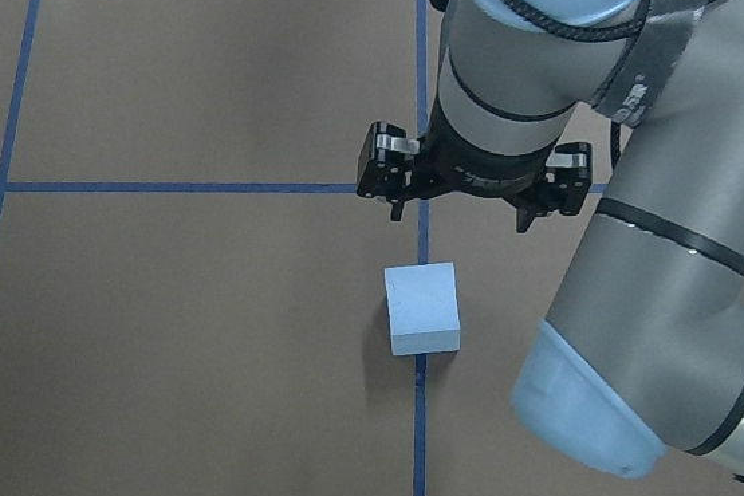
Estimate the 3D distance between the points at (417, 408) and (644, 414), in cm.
43.3
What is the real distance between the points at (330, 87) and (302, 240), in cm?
16.8
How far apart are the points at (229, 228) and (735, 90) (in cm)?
59.0
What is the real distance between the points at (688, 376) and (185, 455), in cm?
53.0
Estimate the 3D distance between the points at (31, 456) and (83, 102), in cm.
35.4
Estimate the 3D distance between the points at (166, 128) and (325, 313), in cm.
25.5
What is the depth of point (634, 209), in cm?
40.8
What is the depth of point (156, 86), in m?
0.937
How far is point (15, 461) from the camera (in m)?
0.801
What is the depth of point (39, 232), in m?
0.881
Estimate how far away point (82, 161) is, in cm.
90.2
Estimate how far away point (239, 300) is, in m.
0.857
